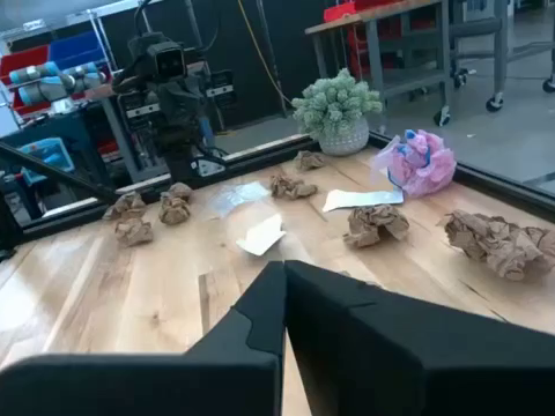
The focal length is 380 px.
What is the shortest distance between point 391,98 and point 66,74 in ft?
10.934

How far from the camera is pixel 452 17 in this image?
347.0 centimetres

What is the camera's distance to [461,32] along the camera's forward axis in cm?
341.2

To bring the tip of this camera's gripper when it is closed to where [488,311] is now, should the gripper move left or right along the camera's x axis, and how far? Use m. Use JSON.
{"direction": "right", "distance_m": 0.164}

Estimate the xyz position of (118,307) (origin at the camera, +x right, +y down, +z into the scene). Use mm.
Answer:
(-188, 118, 426)

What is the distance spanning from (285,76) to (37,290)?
458.5 cm

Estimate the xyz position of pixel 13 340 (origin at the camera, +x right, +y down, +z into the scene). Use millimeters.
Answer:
(-311, 156, 411)

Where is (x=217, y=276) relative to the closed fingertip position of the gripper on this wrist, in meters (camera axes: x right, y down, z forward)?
(-0.072, 0.062, 0.329)

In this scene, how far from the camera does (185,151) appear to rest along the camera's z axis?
2.383 feet

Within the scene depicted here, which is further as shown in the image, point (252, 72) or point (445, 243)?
point (252, 72)

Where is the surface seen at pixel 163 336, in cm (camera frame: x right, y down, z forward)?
(-11.4, 12.8, 36.2)

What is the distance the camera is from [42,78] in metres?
2.249

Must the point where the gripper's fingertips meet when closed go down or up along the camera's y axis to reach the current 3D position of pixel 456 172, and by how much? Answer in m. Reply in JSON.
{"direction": "up", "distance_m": 0.066}

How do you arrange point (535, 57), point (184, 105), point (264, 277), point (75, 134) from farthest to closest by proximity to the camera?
point (535, 57)
point (75, 134)
point (184, 105)
point (264, 277)

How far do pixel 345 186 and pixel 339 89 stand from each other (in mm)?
194

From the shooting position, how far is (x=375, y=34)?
2929 millimetres

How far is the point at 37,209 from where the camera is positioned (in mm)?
2402

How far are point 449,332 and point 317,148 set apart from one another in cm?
74.5

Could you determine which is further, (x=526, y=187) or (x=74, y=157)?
(x=74, y=157)

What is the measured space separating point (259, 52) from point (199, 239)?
14.548 ft

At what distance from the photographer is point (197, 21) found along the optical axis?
4105 mm

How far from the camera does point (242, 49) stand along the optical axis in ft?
14.846

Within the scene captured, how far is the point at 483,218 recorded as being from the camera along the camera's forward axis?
0.361 metres

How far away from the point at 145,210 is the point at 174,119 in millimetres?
228

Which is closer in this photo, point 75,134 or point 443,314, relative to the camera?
point 443,314

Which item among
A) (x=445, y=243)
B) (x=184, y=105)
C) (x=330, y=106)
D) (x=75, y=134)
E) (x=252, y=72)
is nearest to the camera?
(x=445, y=243)

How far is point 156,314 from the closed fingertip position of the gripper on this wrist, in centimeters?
33.3
